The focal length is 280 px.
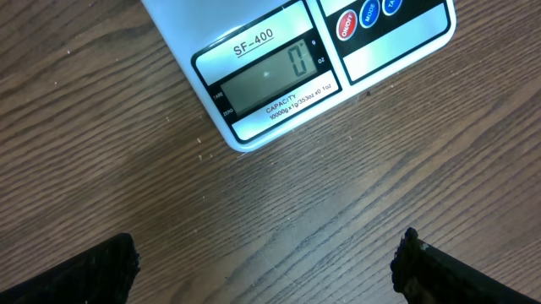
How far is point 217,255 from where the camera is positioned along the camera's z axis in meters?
0.19

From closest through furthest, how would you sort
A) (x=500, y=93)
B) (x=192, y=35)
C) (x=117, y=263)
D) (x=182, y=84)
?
(x=117, y=263) < (x=192, y=35) < (x=182, y=84) < (x=500, y=93)

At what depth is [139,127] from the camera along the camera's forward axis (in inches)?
6.57

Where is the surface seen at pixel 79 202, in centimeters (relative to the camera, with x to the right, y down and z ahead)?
(-12.2, 3.2, 17.3)

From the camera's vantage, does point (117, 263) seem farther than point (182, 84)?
No

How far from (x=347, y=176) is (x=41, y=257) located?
0.21 m

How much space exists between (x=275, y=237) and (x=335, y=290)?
0.07 m

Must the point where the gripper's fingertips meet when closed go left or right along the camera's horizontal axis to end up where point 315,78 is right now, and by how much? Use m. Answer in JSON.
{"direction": "right", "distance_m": 0.026}

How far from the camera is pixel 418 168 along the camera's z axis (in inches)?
7.59

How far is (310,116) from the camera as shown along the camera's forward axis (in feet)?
0.53

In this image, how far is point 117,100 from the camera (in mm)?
162

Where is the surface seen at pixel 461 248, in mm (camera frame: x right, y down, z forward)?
(148, 75, 211)

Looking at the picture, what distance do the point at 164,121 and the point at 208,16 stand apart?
0.07 m

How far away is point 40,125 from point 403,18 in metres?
0.22

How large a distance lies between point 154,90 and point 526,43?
243 mm

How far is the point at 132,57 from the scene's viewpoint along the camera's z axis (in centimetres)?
15.8

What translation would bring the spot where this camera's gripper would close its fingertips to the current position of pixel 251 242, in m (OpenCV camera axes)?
(-0.013, 0.029, 0.096)

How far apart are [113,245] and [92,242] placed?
0.402ft

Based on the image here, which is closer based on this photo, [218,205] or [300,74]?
[300,74]

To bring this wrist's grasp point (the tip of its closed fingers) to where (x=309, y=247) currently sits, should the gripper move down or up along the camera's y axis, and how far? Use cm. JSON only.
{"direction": "down", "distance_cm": 3.4}

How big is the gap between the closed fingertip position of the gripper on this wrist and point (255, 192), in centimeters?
8.9

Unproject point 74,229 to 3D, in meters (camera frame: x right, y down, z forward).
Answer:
(-0.128, 0.050, 0.176)

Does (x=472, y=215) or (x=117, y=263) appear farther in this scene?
(x=472, y=215)

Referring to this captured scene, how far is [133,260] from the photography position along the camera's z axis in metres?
0.10

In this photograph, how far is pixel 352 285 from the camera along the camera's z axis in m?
0.21

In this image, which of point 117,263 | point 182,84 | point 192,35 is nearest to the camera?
point 117,263

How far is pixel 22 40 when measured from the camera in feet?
0.49
